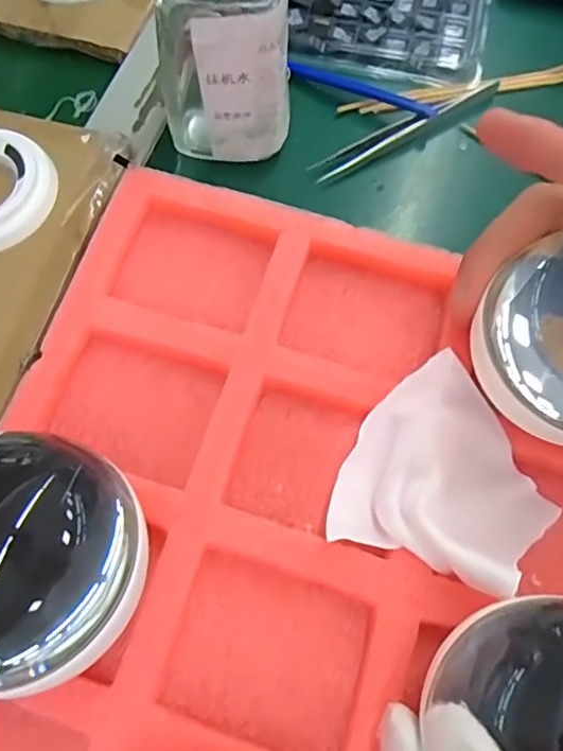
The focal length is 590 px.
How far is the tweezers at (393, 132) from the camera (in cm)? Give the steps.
Edges: (310, 171), (499, 87)
Actual size parallel to the image plane ≈ 10.9 cm
Apparent size = √((499 − 310)² + (171 − 87)²) = 207 px
Distance from the camera = focal length × actual size ÷ apparent size = 590 × 10.9 ÷ 207 = 31.1 cm
